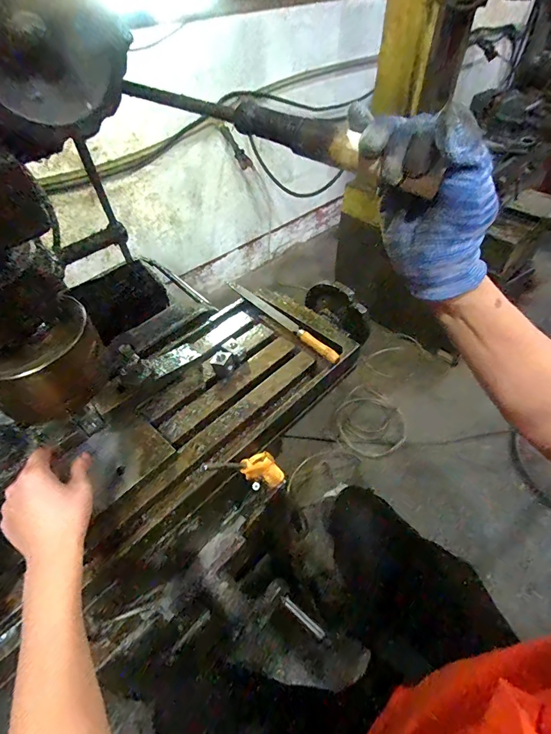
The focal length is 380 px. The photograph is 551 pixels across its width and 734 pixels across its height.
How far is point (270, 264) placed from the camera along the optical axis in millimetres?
2247

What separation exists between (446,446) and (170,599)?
109.8cm

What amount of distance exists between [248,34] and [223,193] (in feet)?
1.948

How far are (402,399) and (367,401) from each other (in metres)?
0.144

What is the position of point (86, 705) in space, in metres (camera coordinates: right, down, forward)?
(-0.135, 0.241, 0.267)

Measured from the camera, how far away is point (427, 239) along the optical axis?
0.256m

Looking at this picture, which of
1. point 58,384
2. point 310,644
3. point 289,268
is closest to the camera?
point 58,384

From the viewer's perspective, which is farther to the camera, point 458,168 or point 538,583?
point 538,583

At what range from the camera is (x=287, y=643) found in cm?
55.9

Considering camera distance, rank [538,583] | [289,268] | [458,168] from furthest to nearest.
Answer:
[289,268]
[538,583]
[458,168]

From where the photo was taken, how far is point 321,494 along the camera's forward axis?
1175mm

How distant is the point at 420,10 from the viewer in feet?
3.765

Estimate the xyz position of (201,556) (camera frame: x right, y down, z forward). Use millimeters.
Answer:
(-116, 297, 587)

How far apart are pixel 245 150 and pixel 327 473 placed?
57.73 inches

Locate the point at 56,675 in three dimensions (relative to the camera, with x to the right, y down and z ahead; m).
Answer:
(-0.155, 0.219, 0.266)

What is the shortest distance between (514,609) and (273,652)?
1033 mm

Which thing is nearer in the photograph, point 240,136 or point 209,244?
point 240,136

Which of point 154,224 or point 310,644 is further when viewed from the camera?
point 154,224

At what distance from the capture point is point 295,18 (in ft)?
4.776

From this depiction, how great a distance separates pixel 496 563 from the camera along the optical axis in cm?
121.3

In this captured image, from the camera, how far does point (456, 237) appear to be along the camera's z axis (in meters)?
0.244

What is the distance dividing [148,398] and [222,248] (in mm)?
1623

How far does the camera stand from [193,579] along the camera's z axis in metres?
0.570
